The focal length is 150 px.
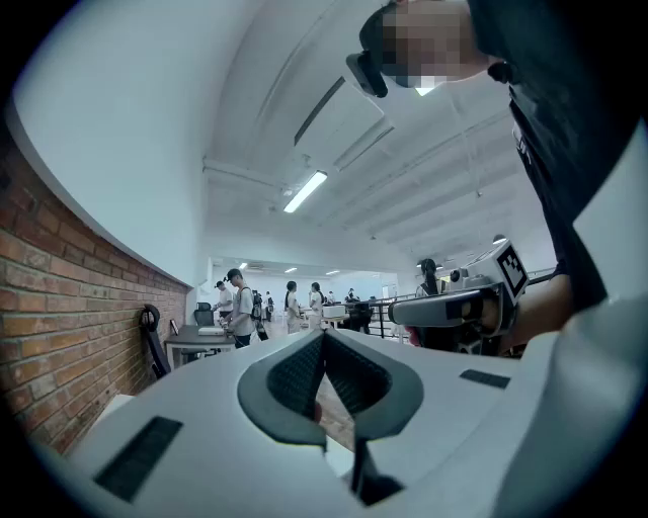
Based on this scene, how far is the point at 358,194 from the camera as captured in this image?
3.339 metres

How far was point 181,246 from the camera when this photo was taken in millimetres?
1351

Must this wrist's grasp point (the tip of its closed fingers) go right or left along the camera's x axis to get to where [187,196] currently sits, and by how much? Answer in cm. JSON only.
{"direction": "left", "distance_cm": 142.1}

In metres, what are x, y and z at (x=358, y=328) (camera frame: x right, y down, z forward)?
(0.755, 1.511, 2.971)

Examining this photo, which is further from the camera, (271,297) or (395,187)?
(271,297)

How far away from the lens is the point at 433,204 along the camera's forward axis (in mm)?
3573

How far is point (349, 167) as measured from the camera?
2.575 m

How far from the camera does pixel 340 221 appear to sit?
4.469 m

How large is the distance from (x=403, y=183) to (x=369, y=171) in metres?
1.073

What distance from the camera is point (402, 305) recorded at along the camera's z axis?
14.9 cm

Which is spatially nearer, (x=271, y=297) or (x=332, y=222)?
(x=332, y=222)

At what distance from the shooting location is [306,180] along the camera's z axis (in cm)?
207.5

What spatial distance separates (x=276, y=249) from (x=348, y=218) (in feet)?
7.264

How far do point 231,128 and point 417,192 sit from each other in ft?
12.806

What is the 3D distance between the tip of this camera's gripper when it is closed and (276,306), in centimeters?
544.5

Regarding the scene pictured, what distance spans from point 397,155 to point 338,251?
9.720 feet

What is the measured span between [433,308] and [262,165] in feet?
9.084

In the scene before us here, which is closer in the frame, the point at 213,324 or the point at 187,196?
the point at 187,196

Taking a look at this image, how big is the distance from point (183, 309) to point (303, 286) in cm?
343.5

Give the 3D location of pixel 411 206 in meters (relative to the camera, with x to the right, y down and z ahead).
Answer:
(2.487, -1.381, 3.829)

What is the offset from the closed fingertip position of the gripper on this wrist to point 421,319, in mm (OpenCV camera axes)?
(93, 11, 23)

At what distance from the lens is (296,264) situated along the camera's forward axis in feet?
12.610

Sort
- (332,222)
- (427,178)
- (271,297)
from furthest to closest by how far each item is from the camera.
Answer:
1. (271,297)
2. (332,222)
3. (427,178)

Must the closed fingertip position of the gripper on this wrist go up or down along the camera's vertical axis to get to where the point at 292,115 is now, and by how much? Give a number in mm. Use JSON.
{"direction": "up", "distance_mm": 1749}

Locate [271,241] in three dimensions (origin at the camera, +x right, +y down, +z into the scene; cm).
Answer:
(-121.8, -35.5, 355.5)

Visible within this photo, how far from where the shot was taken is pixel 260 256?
3371 mm

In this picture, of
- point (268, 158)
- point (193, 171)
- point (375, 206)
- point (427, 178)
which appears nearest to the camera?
point (193, 171)
